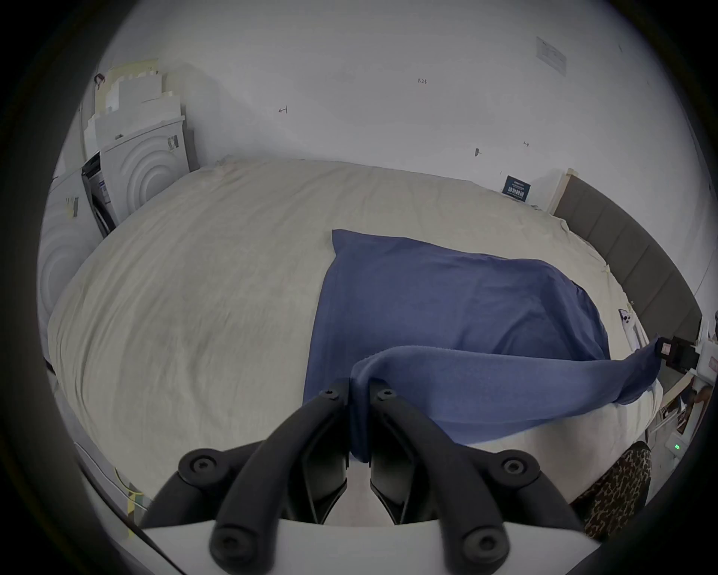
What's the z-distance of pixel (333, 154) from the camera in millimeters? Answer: 923 millimeters from the camera.
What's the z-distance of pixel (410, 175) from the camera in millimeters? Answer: 808 millimeters from the camera.
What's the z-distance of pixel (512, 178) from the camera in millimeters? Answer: 865 millimeters from the camera.
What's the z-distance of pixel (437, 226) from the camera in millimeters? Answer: 477 millimeters from the camera.
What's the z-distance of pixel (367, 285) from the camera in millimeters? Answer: 314 millimeters from the camera.
